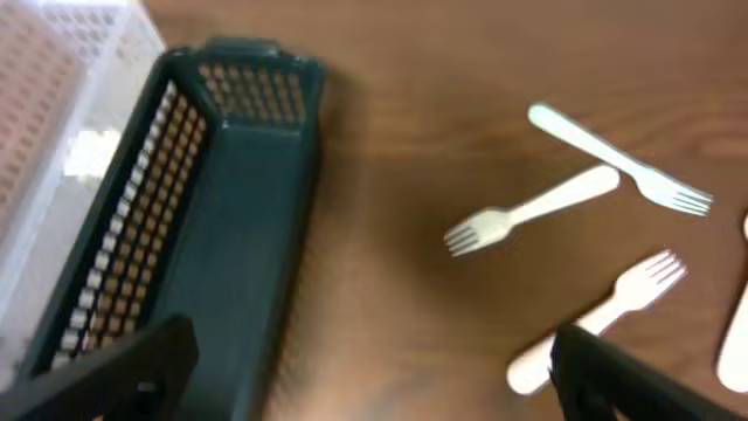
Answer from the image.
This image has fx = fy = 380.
- Needed: the hand-frame displacement taking the fingertips to the white basket near column 82, row 46.
- 27.6 cm to the left, 6.4 cm up, 31.5 cm forward.
- the black basket near column 185, row 249 or the fork near column 673, row 194 closer to fingers
- The black basket.
- fingertips to the white utensil handle near column 598, row 180, forward component along the gripper's axis only?
- Roughly 23.2 cm.
- How much left-right adjustment before the fingers are lined up with the white utensil handle near column 598, row 180?
- 19.3 cm to the right.
